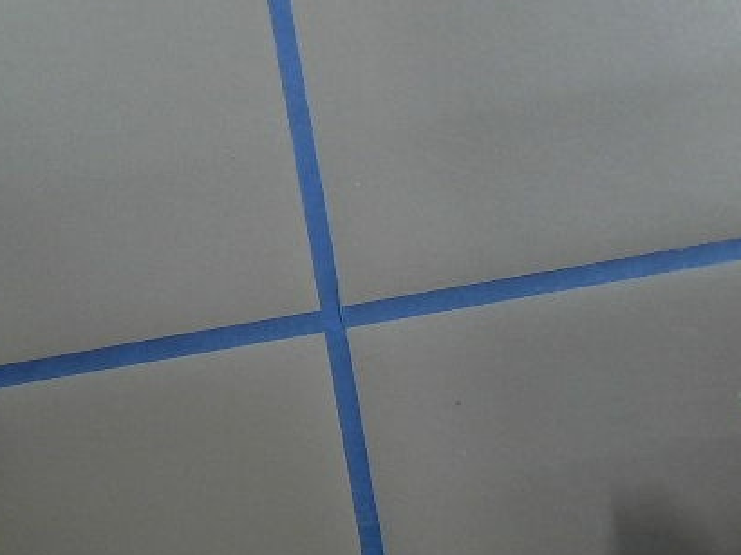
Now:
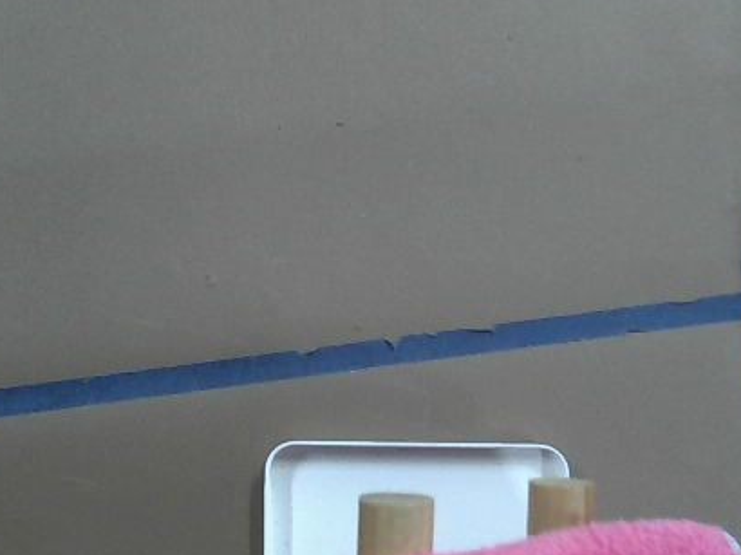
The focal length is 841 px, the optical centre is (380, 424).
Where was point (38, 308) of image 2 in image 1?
[641, 196]
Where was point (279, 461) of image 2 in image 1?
out of view
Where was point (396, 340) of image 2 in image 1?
out of view
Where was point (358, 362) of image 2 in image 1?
out of view
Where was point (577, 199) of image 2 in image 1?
out of view
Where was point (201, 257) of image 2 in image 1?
out of view
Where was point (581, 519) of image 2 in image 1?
out of view
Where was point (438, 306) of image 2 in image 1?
out of view
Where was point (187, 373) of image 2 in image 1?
out of view
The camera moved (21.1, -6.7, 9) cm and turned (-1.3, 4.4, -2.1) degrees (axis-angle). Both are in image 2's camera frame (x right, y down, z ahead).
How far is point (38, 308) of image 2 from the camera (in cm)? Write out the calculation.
Match in image 1: (641, 196)
Lens distortion: small
Without the rotation = (641, 196) rotated by (1.3, -4.4, 2.1) degrees = (581, 189)
Parallax in x = 581 - 38 = 543 px
Pixels from centre = 581 - 380 = 201 px
Depth = (focal length * move right - pixels from centre * move ahead) / parallax = (841 * 21.1 - 201 * 9) / 543 = (17745.1 - 1809) / 543 = 15936.1 / 543 = 29.3 cm
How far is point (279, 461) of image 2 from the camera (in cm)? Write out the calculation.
Match in image 1: out of view, so can't triangulate
Estimated depth: about 29.7 cm
